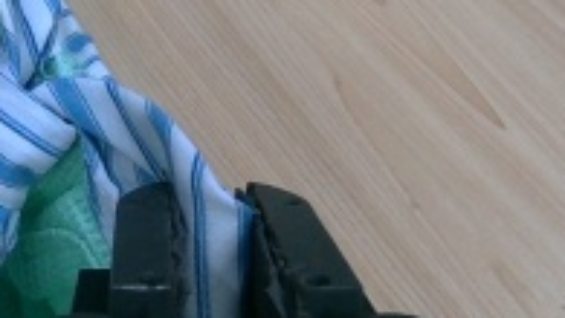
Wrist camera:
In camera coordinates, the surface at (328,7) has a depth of 27 cm.
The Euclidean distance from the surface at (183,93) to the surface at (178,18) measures 3 cm.
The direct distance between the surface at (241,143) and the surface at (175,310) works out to 15 cm.
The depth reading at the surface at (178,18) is 24 cm.
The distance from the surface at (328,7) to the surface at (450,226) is 10 cm.
